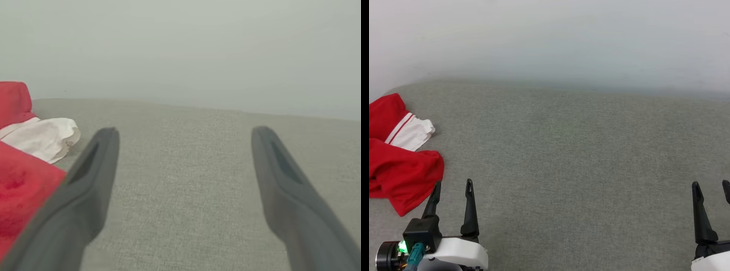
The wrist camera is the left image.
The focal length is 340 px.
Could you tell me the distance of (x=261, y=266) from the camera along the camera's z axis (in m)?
0.253

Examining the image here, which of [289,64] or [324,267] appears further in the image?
[289,64]

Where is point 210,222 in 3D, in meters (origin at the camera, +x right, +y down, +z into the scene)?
(0.026, 0.074, 0.290)

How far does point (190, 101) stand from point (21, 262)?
2.067 ft

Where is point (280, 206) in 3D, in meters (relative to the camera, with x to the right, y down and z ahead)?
(0.024, 0.017, 0.079)

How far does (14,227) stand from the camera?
24.0cm

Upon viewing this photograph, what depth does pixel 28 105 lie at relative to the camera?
17.53 inches

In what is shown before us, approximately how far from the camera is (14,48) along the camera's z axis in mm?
706

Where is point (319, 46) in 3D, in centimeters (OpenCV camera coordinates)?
(25.1, -16.2, 58.7)

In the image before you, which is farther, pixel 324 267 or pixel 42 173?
pixel 42 173

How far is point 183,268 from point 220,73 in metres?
0.457

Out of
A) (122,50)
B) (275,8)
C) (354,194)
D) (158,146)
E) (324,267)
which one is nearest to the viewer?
(324,267)

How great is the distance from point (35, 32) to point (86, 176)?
0.689 meters

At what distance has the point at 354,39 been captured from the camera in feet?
1.871

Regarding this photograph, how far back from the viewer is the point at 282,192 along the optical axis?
78mm

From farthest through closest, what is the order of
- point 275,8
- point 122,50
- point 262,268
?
point 122,50 > point 275,8 > point 262,268

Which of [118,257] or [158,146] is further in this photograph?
[158,146]

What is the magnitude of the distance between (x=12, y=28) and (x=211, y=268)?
0.649m

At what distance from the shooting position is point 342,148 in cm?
39.6

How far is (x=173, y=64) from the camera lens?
65.6 centimetres

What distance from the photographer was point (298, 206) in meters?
0.073

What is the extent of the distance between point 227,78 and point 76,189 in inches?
23.34

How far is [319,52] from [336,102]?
0.355 feet
